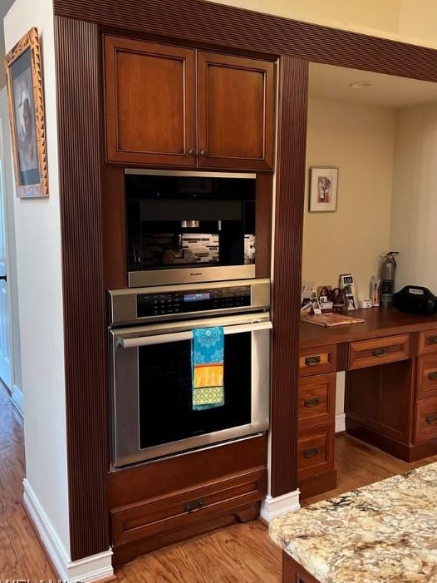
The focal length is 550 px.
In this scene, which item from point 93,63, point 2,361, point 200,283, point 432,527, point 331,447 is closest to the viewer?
point 432,527

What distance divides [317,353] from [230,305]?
2.07ft

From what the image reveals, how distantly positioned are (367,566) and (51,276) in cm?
160

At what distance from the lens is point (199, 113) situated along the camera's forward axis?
2261 millimetres

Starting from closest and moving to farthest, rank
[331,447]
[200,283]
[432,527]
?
[432,527], [200,283], [331,447]

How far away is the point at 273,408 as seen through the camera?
2.62 meters

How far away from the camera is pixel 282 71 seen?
7.95ft

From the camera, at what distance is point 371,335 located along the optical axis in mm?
2990

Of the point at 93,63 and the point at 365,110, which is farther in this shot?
the point at 365,110

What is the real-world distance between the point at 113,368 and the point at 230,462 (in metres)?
0.78

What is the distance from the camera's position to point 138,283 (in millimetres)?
2217

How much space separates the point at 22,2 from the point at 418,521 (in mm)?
2346

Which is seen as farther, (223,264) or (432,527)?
(223,264)

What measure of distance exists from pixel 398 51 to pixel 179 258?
1.57 metres

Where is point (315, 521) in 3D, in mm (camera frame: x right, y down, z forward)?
(195, 462, 1118)

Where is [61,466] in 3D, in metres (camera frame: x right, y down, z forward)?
(-0.63, 0.70, 2.23)

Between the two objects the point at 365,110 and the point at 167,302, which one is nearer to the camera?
the point at 167,302

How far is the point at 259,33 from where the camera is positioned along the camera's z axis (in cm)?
234

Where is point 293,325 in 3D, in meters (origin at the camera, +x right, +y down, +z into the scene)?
(0.36, 0.16, 2.62)

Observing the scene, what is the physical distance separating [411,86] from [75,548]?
2.79 metres

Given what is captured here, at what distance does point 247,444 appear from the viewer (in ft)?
8.51

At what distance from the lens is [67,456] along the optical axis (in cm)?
214

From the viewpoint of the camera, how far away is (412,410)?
3.31 m
